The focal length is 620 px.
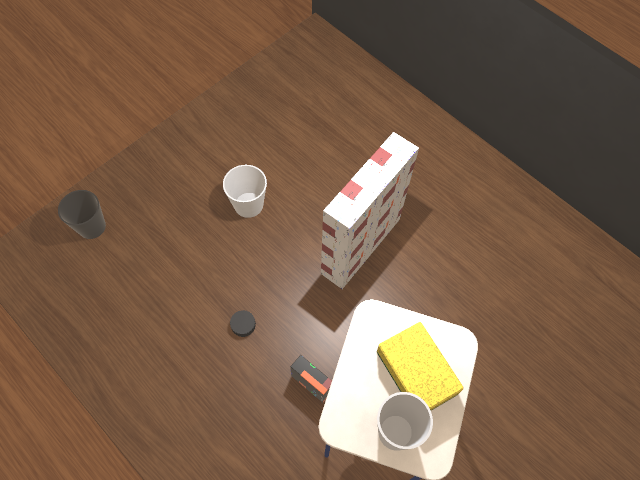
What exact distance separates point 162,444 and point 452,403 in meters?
0.541

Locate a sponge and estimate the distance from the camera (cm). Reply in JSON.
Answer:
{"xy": [419, 366], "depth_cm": 84.7}

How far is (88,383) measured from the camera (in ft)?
3.769

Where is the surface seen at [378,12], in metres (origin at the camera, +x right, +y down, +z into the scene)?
(0.130, -0.507, 1.383)

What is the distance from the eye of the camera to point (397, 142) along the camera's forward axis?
1.074 m

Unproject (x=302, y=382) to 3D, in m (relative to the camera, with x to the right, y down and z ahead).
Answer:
(-0.032, 0.259, 1.129)

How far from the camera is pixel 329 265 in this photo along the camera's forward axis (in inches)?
46.59

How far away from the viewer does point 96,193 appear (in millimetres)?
1327

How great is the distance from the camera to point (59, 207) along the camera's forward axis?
1.216 m

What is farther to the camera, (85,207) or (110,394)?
(85,207)

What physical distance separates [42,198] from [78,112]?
0.418 meters

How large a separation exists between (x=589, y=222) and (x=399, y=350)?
67.4cm

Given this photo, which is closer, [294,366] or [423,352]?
[423,352]

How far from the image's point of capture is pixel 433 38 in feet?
4.281

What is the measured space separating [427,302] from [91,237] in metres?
0.695

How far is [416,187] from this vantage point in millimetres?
1344

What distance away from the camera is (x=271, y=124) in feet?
4.635

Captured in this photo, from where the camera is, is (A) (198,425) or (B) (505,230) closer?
(A) (198,425)
